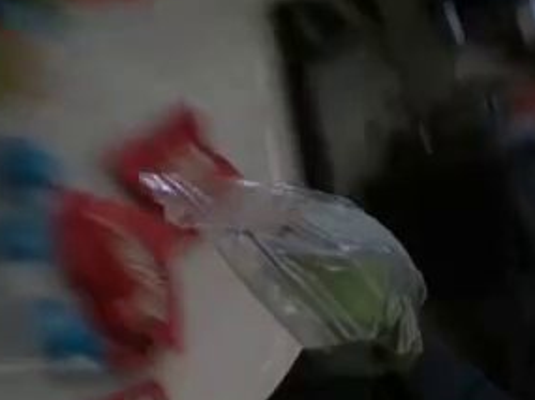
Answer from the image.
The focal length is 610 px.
Q: Checking: how far is the red packet at 113,237 from my camera right now? Report lengths in centimeters. No need to be exact. Reply in plain English.
A: It's about 30 cm away.
Q: Tell me how wide the red packet at 113,237 is. Report lengths in centimeters. No need to be exact. Reply in plain English.
A: Close to 5 cm.
